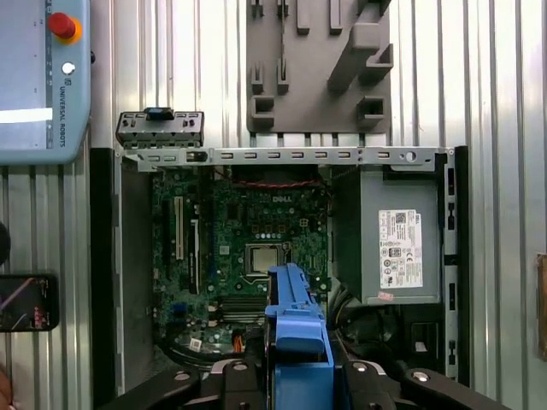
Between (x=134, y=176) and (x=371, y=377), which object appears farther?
(x=134, y=176)

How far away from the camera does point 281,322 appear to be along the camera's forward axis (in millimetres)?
125

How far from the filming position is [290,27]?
480 mm

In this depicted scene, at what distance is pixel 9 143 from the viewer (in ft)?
1.47

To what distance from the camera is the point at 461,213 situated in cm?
32.2

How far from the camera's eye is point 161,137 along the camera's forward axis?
357 mm

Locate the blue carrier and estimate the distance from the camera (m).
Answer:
(297, 329), 0.121 m

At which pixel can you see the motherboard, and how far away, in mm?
(248, 248), 467 mm

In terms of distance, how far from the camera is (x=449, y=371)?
326mm

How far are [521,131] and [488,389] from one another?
1.280 ft

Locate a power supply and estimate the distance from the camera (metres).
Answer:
(397, 248), 0.334 metres

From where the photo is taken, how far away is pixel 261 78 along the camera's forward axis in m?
0.46

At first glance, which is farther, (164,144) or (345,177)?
(345,177)

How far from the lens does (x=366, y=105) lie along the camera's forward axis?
1.512 ft

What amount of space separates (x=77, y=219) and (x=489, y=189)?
1.986 ft

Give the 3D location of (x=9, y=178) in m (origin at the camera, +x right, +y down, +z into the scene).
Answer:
(-0.379, -0.045, 0.480)

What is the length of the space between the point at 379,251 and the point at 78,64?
0.44 meters

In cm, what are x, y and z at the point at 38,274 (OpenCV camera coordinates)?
(-33.0, 9.2, 46.9)

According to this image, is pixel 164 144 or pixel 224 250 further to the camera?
pixel 224 250

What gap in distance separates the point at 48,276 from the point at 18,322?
0.08m
